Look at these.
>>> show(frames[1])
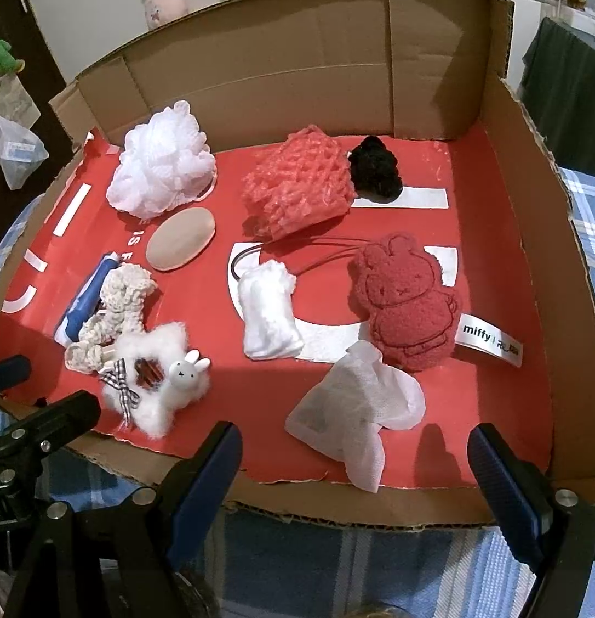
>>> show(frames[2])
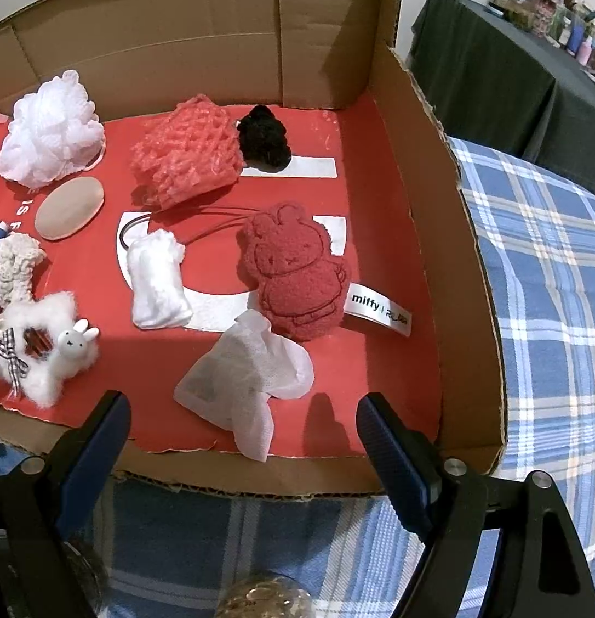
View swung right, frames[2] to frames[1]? no
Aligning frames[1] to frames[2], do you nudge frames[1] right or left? left
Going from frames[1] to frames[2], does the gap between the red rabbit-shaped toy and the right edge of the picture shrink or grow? grow
